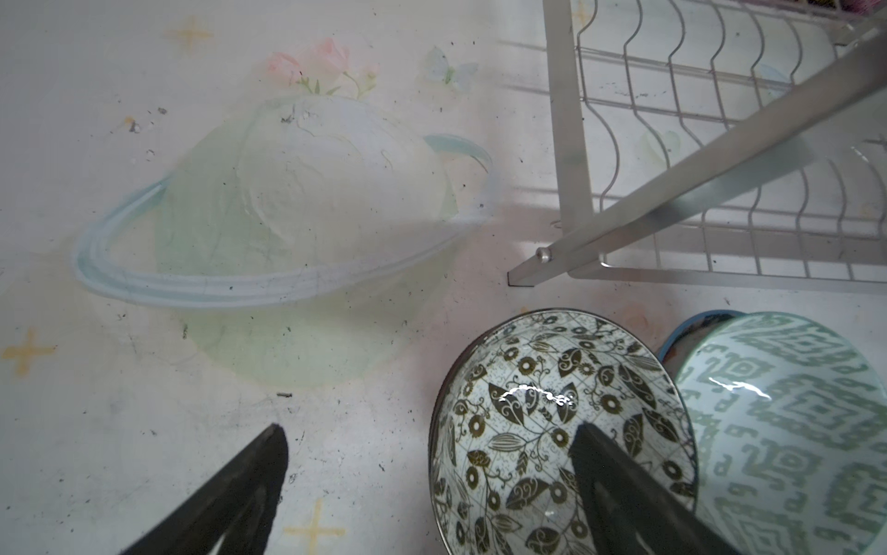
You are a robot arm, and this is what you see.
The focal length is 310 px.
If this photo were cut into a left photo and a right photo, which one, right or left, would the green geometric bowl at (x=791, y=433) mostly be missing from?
Left

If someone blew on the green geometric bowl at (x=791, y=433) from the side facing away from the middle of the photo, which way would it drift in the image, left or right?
Left

